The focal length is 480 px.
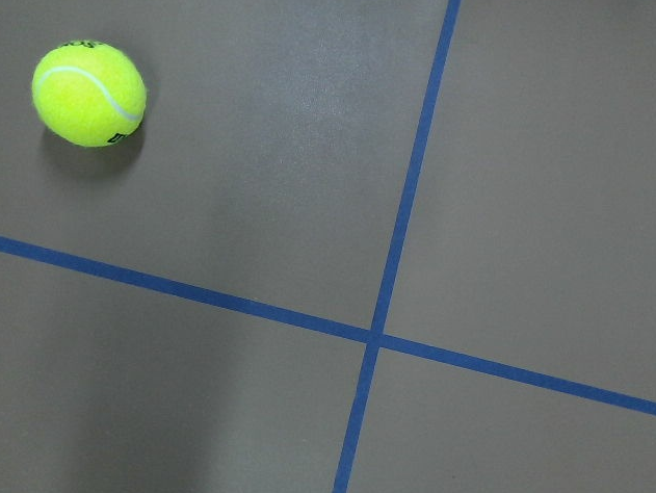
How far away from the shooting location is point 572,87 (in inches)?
16.18

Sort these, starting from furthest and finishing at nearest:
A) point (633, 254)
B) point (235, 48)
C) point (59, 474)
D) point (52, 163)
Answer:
1. point (633, 254)
2. point (235, 48)
3. point (52, 163)
4. point (59, 474)

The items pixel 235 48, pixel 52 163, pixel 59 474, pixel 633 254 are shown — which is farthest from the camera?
pixel 633 254

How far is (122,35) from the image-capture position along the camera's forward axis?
14.16 inches

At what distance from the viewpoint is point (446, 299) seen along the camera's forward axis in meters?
0.37

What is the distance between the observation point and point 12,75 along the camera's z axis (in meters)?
0.34

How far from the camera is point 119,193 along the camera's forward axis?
34.6cm

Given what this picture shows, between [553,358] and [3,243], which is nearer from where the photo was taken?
[3,243]

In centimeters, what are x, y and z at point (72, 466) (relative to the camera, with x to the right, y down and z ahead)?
(-17.1, 14.7, 32.0)

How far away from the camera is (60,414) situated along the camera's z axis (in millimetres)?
323

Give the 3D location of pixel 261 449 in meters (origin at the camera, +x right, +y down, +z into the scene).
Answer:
(-0.047, 0.144, 0.339)

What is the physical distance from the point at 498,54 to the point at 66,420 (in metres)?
0.43

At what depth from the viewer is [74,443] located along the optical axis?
32.2 cm

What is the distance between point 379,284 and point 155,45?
0.25m

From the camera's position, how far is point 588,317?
15.26 inches

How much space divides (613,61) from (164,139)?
388 mm

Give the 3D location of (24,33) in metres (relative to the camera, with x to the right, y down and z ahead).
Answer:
(-0.223, -0.157, 0.350)

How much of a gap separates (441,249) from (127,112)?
0.804ft

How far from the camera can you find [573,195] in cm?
39.9

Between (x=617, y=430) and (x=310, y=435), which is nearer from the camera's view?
(x=310, y=435)

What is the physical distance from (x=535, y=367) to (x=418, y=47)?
0.901 feet

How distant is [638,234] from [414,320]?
8.29 inches
